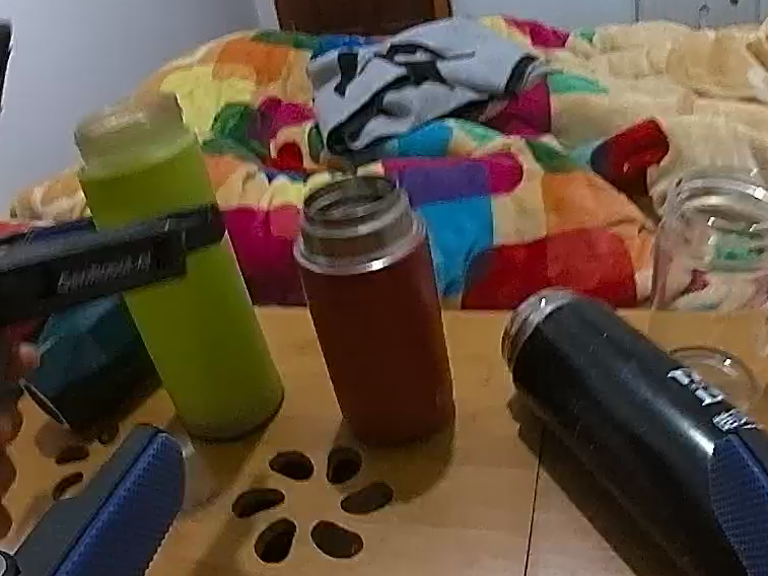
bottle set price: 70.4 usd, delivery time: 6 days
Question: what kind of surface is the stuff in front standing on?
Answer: it's a light brown wooden tabletop with some cut-out holes in it.

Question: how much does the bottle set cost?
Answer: the bottle set costs 70.4 usd.

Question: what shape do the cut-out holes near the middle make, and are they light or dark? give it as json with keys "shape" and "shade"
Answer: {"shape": "flower-like ring", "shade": "dark"}

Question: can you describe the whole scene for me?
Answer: several bottles and a clear glass jar are on a wooden table, with some bottles upright and others lying on their sides. behind them is a bed with a colorful patchwork-style cover and a grey piece of clothing on top. parts of a gripper with blue textured pads poke in at the edges.

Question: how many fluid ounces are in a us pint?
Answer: 16 fluid ounces

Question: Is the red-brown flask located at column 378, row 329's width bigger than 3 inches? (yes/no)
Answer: no

